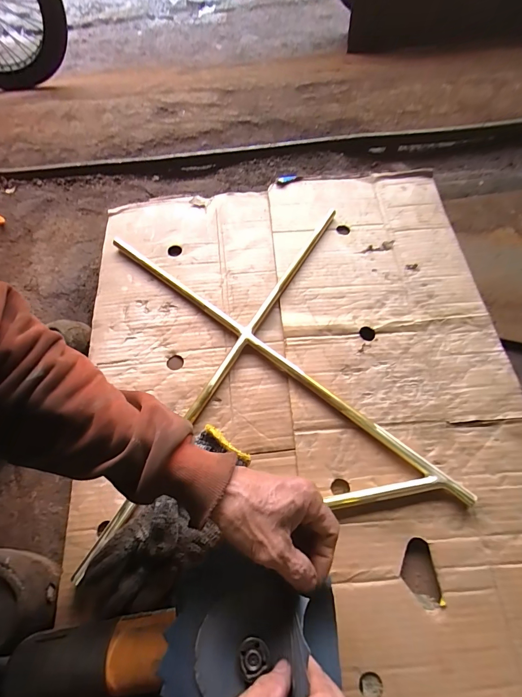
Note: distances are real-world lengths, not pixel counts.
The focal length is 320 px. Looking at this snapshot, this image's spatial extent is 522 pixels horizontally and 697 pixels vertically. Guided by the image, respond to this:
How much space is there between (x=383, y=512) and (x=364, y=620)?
114mm

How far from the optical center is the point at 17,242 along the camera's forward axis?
63.4 centimetres

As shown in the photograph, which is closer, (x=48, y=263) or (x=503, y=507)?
(x=503, y=507)

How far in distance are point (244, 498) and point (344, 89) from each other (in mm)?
1069

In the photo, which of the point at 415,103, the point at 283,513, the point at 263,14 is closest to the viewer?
the point at 283,513

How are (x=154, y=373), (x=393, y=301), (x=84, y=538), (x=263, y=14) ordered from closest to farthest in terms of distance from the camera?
1. (x=84, y=538)
2. (x=154, y=373)
3. (x=393, y=301)
4. (x=263, y=14)

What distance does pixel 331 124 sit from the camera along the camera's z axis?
2.635ft

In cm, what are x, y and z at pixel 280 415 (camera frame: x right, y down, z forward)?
(2.7, 9.6, 45.9)

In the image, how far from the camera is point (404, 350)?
49.5 cm

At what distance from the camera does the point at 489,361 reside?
1.562 ft

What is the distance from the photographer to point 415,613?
1.179ft

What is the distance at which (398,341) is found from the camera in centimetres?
50.1

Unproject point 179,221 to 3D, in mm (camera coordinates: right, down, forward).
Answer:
(-154, -240, 605)

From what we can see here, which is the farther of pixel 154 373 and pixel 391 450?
pixel 154 373

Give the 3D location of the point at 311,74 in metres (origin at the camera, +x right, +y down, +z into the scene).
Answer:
(0.145, -0.794, 0.927)

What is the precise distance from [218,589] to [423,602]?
242mm

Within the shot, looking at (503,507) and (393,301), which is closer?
(503,507)

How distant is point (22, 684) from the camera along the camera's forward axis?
0.301 m

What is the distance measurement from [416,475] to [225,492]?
0.902ft

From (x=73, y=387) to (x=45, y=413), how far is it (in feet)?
0.092

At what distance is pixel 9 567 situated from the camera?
1.240 feet

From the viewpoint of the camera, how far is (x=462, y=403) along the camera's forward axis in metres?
0.452

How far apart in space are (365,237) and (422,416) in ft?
1.079
